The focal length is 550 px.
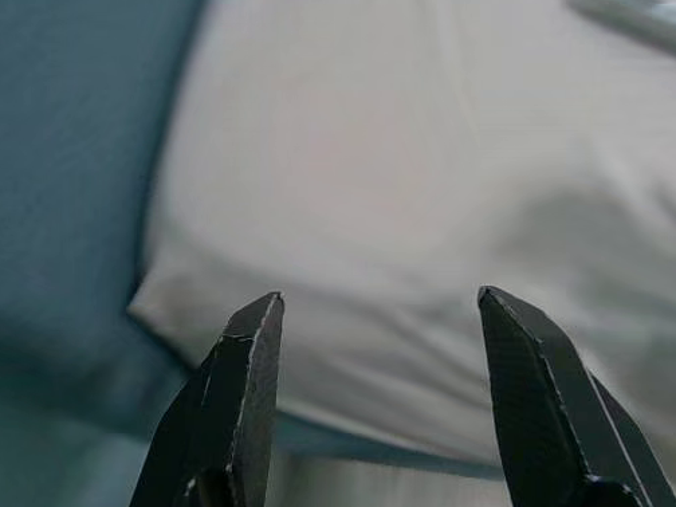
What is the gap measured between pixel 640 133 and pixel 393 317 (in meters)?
0.179

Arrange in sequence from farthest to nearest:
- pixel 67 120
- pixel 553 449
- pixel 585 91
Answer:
1. pixel 585 91
2. pixel 67 120
3. pixel 553 449

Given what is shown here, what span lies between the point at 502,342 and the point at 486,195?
0.188 m

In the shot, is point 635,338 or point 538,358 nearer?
point 538,358

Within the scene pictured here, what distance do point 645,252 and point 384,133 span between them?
142 mm

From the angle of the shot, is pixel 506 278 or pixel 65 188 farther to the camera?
pixel 506 278

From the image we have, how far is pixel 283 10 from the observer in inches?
13.34

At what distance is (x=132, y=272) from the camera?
0.934 feet

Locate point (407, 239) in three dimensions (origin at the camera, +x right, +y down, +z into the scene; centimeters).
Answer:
(3.3, -0.7, 26.6)

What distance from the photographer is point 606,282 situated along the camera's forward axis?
0.865 feet

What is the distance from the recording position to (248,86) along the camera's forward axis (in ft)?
0.992

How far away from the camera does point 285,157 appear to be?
0.282m

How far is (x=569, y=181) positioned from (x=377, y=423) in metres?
0.180

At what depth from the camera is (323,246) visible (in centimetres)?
26.4

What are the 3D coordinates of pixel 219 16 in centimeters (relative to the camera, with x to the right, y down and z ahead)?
(-7.3, -14.7, 33.1)

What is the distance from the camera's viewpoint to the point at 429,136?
297mm

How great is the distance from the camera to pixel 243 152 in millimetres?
281

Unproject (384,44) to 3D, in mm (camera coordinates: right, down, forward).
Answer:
(28, -128, 331)

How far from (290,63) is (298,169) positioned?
7.7 cm

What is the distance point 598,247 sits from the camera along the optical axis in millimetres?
271

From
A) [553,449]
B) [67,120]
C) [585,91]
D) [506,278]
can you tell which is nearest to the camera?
[553,449]

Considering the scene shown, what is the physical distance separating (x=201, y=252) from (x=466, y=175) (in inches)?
5.55

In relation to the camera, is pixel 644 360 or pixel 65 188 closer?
pixel 65 188
